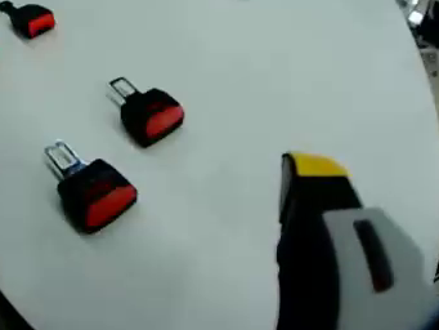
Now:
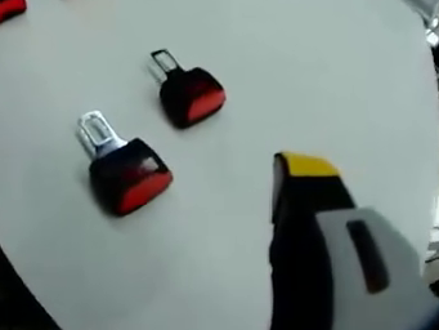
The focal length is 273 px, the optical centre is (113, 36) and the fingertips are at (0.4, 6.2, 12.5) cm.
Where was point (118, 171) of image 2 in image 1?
[83, 190]
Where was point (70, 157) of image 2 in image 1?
[41, 183]
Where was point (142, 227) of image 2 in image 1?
[114, 241]
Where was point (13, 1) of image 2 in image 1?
out of view
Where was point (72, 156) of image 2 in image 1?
[43, 181]
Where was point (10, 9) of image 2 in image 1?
out of view
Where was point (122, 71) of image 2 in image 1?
[85, 101]
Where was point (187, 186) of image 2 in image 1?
[153, 199]
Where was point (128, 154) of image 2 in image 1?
[91, 174]
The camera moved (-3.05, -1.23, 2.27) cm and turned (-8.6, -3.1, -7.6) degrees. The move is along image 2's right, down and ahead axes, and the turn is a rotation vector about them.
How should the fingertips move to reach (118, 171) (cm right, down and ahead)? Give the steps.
In image 1: (83, 190)
Lens distortion: too large to triangulate
Depth ≈ 16.9 cm
Right of the camera ≈ 0.3 cm
Down from the camera ≈ 9.2 cm
From the fingertips = (right, down, depth) - fingertips = (0.3, 9.2, 16.9) - (0.4, 6.2, 12.5) = (-0.1, 3.0, 4.4) cm
Would the fingertips close on that exact spot? no
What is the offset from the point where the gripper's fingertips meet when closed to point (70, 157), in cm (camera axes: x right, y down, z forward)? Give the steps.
In image 1: (41, 183)
Lens distortion: too large to triangulate
Depth ≈ 20.5 cm
Right of the camera ≈ -3.6 cm
Down from the camera ≈ 9.9 cm
From the fingertips = (right, down, depth) - fingertips = (-3.6, 9.9, 20.5) - (0.4, 6.2, 12.5) = (-4.0, 3.7, 8.0) cm
Would the fingertips close on that exact spot? no
